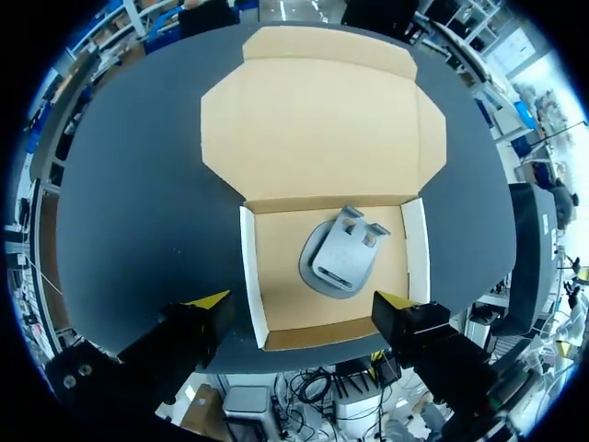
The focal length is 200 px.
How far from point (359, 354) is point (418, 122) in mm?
300

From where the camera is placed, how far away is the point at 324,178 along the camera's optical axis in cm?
18.1

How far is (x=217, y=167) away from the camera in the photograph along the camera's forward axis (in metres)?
0.159

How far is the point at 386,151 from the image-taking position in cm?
17.9

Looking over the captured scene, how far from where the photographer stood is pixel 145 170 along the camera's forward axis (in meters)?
0.203

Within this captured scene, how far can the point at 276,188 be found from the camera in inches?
6.97

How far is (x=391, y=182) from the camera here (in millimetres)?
192

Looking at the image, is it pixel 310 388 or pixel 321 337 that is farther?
pixel 310 388

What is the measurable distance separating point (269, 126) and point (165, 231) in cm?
17.9

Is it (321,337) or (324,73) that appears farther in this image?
(321,337)

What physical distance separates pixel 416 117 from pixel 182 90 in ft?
1.172

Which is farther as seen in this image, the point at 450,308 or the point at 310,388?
the point at 310,388

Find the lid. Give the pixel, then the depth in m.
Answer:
(321, 120), 0.162 m

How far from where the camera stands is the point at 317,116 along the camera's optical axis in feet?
0.525

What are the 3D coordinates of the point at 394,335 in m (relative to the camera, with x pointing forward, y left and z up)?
(0.070, -0.041, -0.048)

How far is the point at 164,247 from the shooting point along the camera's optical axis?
198mm

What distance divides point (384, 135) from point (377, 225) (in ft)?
0.322

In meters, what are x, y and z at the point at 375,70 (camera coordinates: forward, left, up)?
(0.146, -0.077, 0.169)

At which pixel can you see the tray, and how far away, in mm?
(276,276), 211 mm

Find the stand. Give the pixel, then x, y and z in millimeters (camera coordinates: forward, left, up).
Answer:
(339, 260), at (205, -39, -35)
